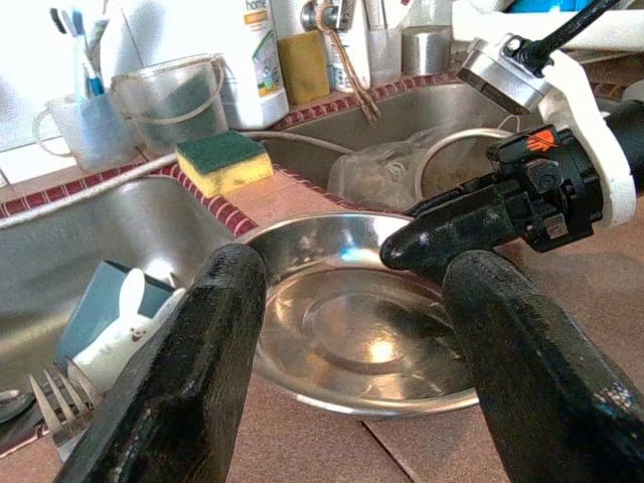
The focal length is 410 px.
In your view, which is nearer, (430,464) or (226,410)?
(226,410)

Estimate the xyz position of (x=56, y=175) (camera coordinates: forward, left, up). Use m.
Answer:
(0.487, 0.324, 0.076)

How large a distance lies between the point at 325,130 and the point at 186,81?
8.18 inches

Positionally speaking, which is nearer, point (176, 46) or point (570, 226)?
point (570, 226)

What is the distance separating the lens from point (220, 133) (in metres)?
0.44

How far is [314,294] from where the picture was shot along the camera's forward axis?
228mm

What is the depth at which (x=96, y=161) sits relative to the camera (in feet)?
1.54

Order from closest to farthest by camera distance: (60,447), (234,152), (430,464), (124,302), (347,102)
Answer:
(430,464) < (60,447) < (124,302) < (234,152) < (347,102)

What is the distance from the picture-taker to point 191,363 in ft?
0.20

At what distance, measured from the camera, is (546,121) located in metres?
0.21

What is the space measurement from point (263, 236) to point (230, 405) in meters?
0.16

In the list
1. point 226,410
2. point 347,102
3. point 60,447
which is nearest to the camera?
point 226,410

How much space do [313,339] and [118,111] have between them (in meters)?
0.40

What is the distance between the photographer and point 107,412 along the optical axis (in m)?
0.06

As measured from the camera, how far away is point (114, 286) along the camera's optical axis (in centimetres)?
33.0

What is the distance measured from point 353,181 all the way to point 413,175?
0.10m

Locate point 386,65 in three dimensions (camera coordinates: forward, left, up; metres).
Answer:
(0.640, -0.097, 0.273)

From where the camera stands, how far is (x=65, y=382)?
0.20 meters

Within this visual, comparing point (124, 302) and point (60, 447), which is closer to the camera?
point (60, 447)

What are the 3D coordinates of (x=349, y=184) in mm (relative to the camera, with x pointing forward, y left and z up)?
(517, -31, 69)

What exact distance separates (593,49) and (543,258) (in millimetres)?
430

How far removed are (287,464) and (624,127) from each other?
0.690ft

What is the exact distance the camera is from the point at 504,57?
193 mm
